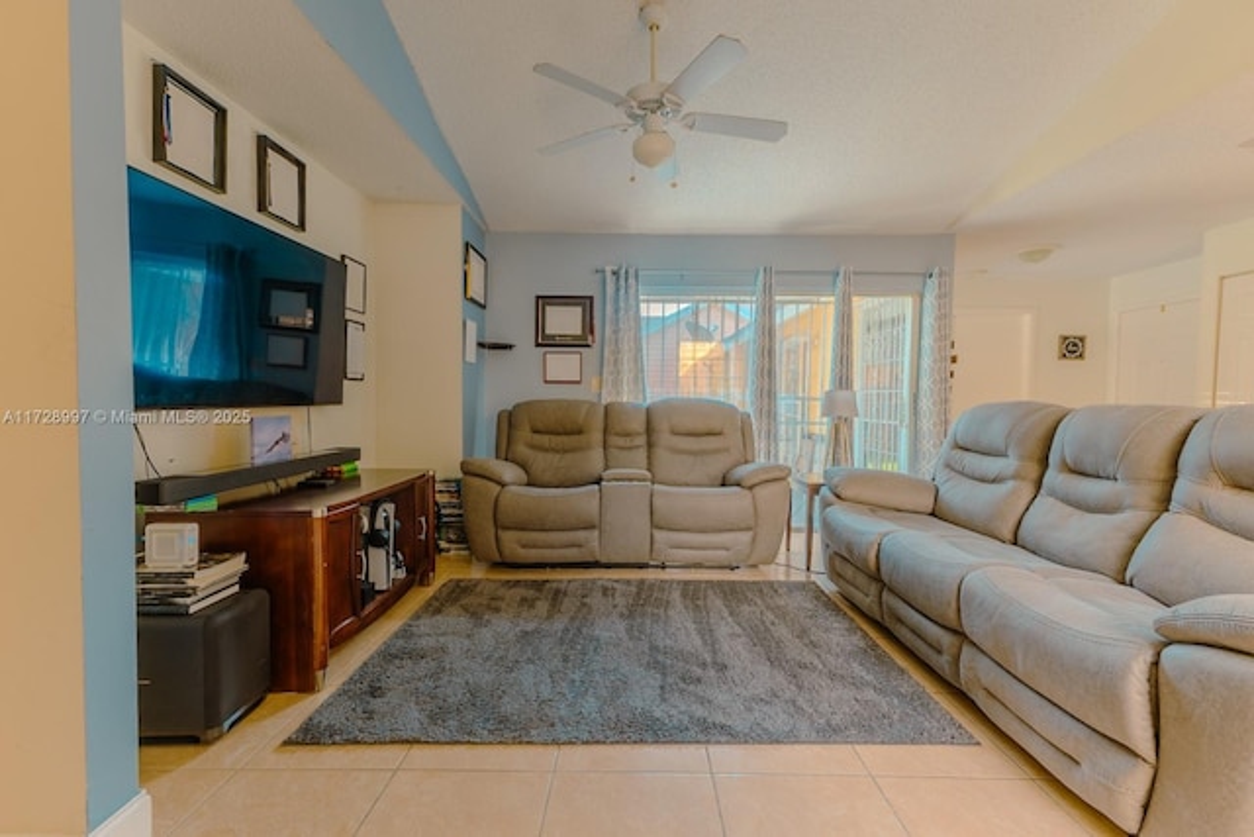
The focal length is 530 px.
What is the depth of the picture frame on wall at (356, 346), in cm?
331.8
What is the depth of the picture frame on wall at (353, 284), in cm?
332.4
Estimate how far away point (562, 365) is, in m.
4.34
